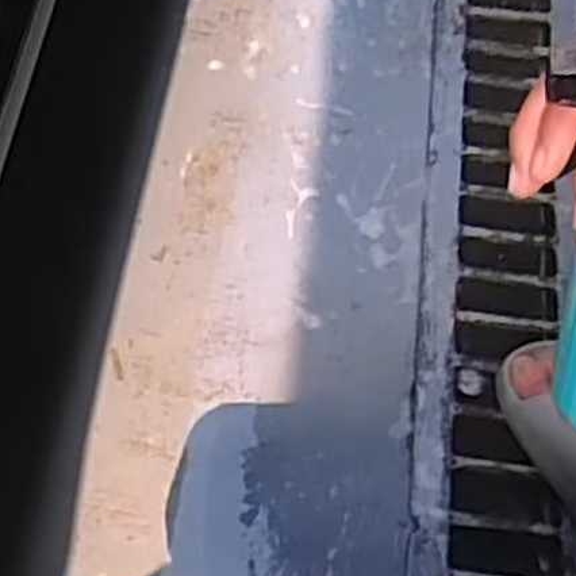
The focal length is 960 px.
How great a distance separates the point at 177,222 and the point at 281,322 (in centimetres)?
15.9

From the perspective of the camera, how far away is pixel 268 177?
3.439 feet

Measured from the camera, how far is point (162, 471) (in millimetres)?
891

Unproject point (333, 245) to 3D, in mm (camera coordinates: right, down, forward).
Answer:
(48, -45, 1012)

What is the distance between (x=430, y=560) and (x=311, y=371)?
0.211 meters

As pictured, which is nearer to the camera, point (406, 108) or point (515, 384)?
point (515, 384)

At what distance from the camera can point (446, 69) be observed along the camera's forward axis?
112.9 centimetres

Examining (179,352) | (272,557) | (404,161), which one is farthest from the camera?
(404,161)

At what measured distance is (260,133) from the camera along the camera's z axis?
1.079 metres

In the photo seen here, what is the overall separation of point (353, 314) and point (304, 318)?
0.165 ft

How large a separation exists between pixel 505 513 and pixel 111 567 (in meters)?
0.362

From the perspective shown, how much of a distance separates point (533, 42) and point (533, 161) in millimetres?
853

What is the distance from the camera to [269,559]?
0.858 m

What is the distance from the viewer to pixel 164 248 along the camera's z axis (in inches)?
39.14

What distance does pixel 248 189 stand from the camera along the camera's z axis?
40.92 inches

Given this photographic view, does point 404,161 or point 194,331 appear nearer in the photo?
point 194,331

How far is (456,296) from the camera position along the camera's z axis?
0.990m

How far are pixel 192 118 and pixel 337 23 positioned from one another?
223mm

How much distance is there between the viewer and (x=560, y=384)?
0.474 meters

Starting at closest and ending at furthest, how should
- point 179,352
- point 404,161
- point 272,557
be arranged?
point 272,557, point 179,352, point 404,161

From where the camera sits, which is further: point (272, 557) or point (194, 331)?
point (194, 331)

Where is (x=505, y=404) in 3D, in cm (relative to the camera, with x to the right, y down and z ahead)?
(20.8, 11.2, 91.6)

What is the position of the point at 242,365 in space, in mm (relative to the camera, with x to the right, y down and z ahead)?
(-45, 77, 940)
